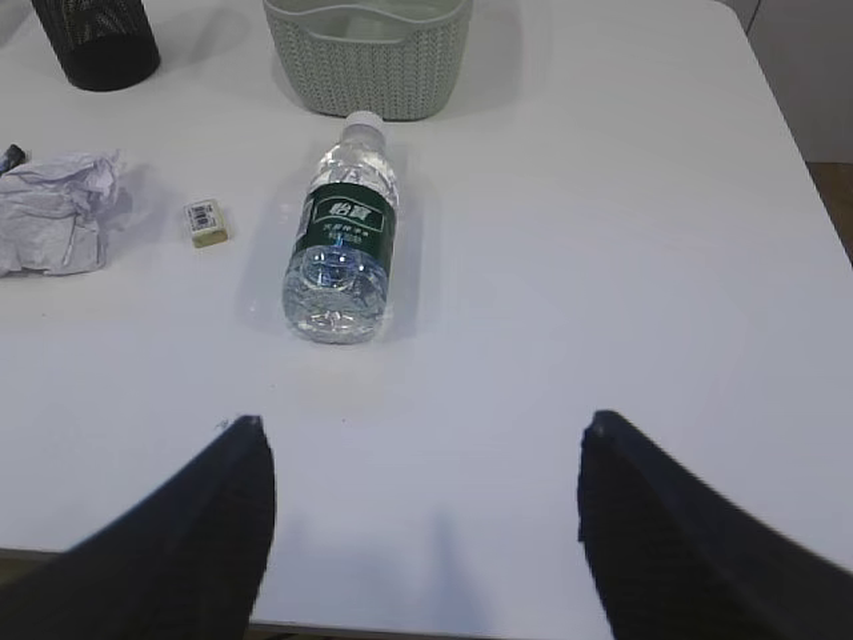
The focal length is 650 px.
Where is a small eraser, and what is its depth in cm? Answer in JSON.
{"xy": [205, 224], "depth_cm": 44.2}
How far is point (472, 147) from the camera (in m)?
0.512
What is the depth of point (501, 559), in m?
0.319
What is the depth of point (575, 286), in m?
0.424
